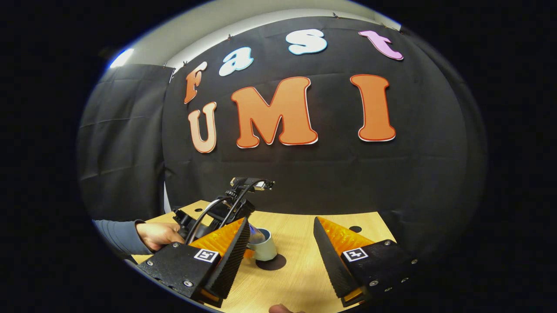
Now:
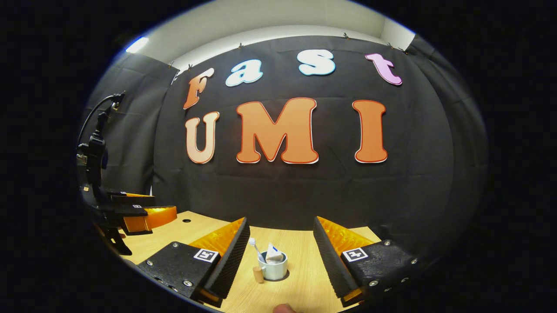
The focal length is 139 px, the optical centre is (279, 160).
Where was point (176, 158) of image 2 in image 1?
[184, 150]
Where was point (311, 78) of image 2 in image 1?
[302, 57]
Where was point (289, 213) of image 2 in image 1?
[294, 196]
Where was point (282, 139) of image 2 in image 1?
[278, 121]
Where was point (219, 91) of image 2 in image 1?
[214, 81]
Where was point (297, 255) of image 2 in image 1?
[300, 242]
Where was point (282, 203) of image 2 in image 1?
[286, 186]
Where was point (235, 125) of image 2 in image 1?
[232, 113]
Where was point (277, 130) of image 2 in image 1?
[272, 112]
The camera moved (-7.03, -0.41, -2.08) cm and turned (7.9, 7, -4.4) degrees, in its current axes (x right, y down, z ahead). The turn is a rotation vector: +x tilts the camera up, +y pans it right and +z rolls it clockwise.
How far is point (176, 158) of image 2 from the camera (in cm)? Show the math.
Same point in image 1: (184, 150)
Lens distortion: too large to triangulate
Estimated depth ≈ 75.6 cm
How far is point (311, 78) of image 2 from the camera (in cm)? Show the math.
Same point in image 1: (302, 57)
Lens distortion: too large to triangulate
Estimated depth ≈ 55.1 cm
